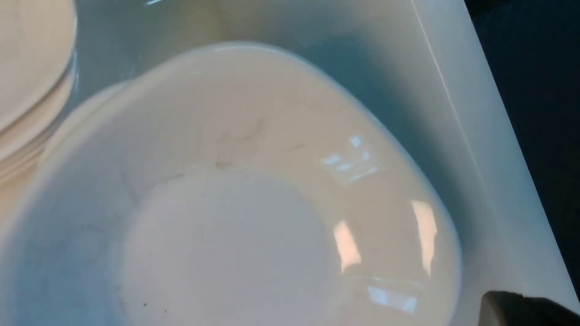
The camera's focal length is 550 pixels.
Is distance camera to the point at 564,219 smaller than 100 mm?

no

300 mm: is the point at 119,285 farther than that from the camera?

no

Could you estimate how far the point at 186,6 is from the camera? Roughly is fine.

285 mm

